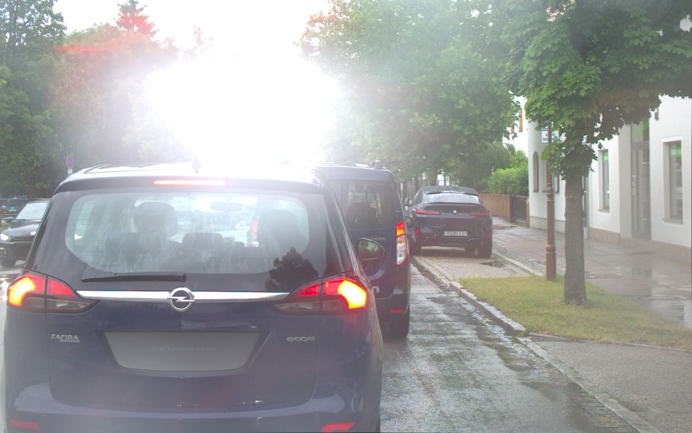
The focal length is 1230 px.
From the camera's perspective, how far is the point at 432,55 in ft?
134

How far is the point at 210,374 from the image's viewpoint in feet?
17.3

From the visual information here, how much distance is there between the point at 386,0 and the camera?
4188 cm

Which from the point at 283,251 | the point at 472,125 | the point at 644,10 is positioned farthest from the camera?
the point at 472,125

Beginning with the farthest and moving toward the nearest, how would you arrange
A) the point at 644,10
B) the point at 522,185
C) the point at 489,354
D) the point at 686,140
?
1. the point at 522,185
2. the point at 686,140
3. the point at 644,10
4. the point at 489,354

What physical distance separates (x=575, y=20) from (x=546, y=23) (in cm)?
81

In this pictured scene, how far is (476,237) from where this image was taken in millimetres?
27785

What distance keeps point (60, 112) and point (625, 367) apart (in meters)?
34.1

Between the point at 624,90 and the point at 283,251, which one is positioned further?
the point at 624,90

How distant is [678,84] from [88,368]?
10.0 m

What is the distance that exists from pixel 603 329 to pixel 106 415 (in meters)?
8.56

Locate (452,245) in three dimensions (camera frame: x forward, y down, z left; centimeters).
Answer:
(2798, 76, -247)

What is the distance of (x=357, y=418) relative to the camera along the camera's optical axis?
17.6 feet

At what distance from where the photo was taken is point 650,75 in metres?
13.7

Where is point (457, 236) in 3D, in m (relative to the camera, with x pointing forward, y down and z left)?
(27.80, 0.55, -2.56)

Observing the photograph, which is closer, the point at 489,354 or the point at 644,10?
the point at 489,354

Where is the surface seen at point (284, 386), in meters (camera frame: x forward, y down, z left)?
(5.30, 0.75, 0.25)

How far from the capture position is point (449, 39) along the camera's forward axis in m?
41.0

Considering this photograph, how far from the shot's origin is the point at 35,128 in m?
43.0

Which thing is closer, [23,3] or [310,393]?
[310,393]

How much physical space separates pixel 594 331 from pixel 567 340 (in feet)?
1.69

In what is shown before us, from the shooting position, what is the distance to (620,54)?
15574mm

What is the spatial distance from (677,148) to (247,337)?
21.8 meters
